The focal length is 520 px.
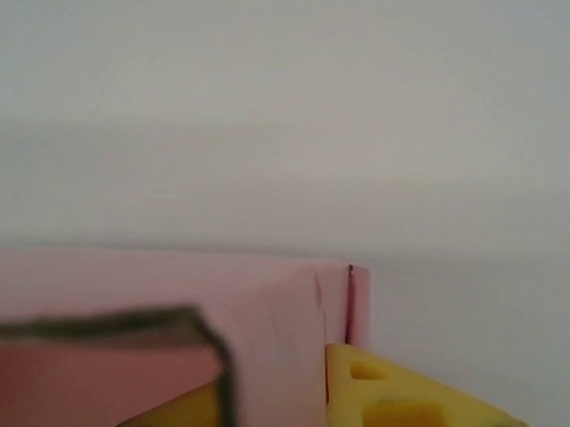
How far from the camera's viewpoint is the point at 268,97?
0.274 meters

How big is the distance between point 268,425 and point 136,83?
263mm

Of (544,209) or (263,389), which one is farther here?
(544,209)

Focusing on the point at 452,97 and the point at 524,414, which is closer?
the point at 524,414

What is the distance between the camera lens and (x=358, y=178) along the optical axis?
0.228 meters

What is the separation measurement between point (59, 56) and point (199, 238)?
191 mm

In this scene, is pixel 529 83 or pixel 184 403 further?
pixel 529 83

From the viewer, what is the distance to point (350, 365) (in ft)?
0.277

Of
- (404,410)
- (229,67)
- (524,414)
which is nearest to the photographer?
(404,410)

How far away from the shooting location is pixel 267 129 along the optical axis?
0.258 meters

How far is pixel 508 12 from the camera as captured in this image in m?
0.293

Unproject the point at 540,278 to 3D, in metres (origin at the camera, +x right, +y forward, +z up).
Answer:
(0.092, 0.185, -0.024)

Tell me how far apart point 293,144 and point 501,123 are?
0.099 m

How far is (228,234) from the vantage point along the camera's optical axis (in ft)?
0.721

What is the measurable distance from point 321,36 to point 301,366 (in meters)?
0.256

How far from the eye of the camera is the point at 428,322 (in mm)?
181

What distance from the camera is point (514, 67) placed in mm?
261

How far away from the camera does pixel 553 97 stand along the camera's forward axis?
242mm

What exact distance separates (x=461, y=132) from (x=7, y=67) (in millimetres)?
282

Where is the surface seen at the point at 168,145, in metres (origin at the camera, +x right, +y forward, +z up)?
(-0.058, 0.262, 0.034)

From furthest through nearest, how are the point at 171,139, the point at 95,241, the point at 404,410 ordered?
the point at 171,139
the point at 95,241
the point at 404,410

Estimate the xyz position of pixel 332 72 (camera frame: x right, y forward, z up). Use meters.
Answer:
(0.026, 0.280, 0.078)

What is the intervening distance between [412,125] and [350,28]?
9.5 cm
